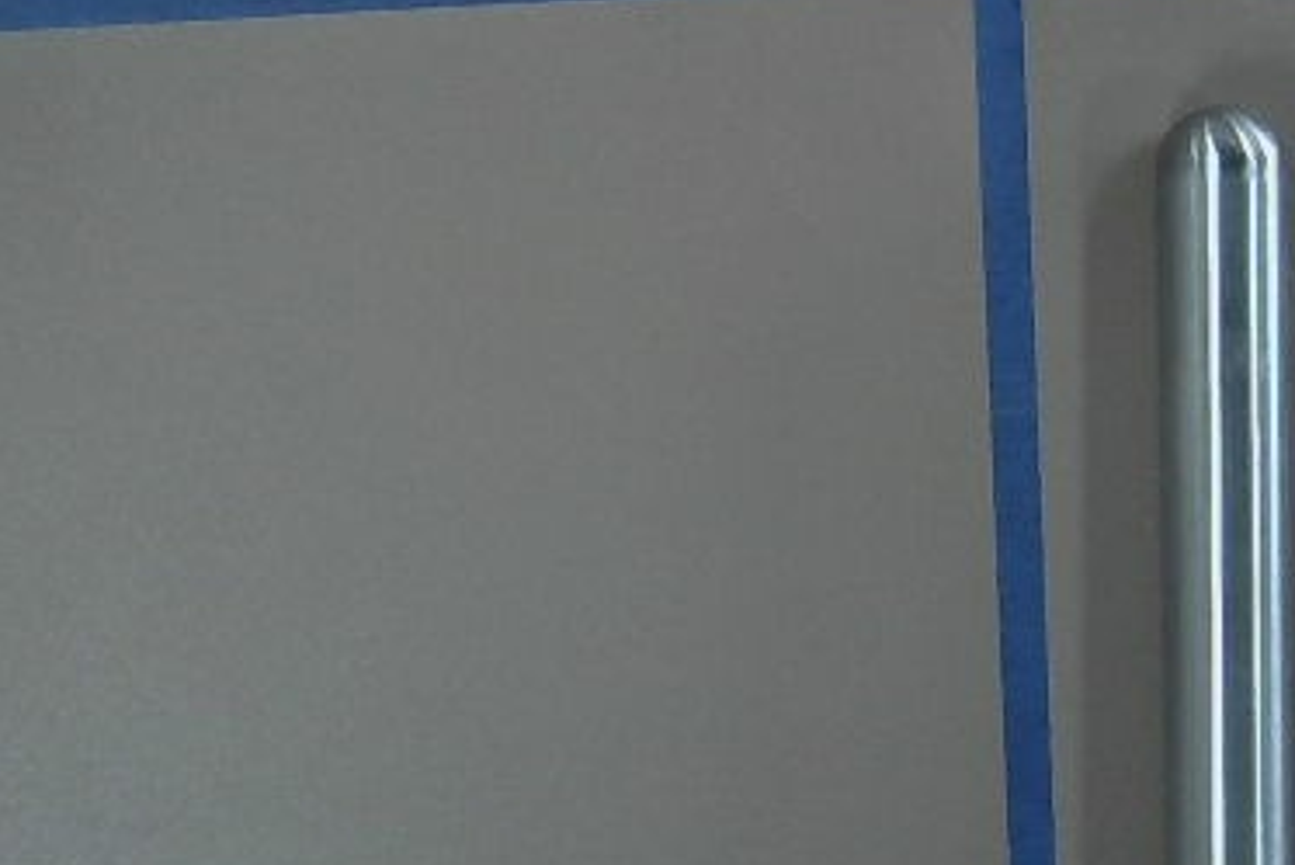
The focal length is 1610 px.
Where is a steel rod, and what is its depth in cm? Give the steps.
Location: (1227, 536)
Endpoints: (1173, 564), (1291, 564)
Span in the image = 1291 - 1173 = 118 px
Actual span ≈ 2.4 cm
Distance from the camera = focal length * actual span / span in the image = 1610 * 2.4 / 118 = 32.7 cm
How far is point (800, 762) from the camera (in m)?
0.34
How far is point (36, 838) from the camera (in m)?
0.33
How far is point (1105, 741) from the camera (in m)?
0.34
